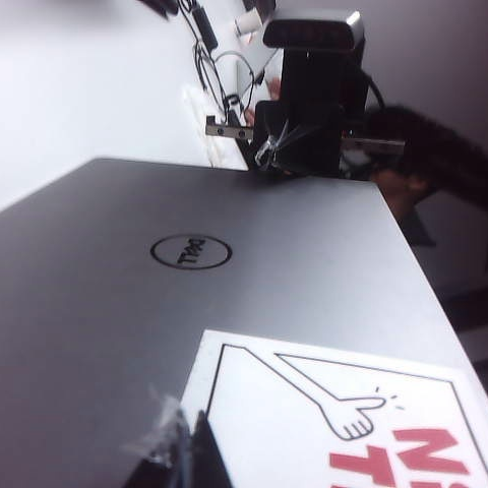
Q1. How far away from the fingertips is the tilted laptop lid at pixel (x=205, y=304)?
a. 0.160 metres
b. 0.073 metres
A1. b

